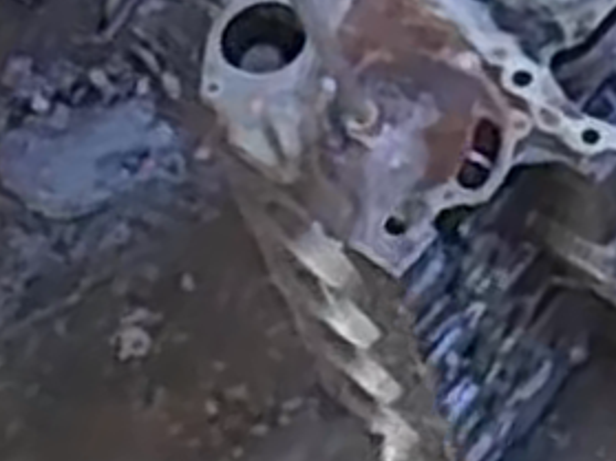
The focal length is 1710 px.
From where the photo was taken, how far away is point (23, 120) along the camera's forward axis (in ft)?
5.566

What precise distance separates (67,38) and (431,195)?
2.532 ft

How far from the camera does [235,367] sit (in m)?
1.527

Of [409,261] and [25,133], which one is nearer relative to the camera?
[409,261]

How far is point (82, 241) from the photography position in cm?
161.5

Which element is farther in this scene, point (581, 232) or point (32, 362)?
point (32, 362)

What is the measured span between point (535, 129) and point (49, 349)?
64.3 centimetres

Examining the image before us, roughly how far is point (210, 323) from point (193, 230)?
0.097m

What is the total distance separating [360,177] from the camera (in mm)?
1086

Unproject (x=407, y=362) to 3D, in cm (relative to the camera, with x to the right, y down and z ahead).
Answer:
(7.1, 9.5, 123.1)

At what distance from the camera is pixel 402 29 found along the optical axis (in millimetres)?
1137

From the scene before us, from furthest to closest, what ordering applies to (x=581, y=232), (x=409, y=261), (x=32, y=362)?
(x=32, y=362) → (x=581, y=232) → (x=409, y=261)

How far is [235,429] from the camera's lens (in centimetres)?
149.8

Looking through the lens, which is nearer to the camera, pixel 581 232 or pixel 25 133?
pixel 581 232

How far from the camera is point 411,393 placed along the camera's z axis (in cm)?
128.3

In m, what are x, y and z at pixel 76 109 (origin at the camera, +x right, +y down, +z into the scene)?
(-0.224, -0.119, 1.697)

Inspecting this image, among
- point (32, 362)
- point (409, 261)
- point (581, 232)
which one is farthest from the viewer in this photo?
point (32, 362)

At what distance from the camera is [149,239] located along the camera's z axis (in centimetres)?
160.2

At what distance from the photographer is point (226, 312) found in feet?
5.099

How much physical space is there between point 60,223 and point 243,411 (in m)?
0.268

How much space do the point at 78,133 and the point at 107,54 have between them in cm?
9.5

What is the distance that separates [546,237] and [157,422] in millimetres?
473

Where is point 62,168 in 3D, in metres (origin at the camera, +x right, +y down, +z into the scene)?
(-0.231, -0.059, 1.658)
